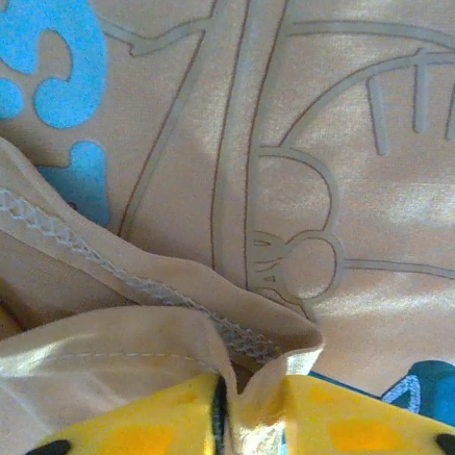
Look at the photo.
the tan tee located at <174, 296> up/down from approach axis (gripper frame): 2.3 cm up.
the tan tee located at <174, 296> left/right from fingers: 1.7 cm left.
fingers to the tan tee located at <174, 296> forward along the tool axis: 0.6 cm.
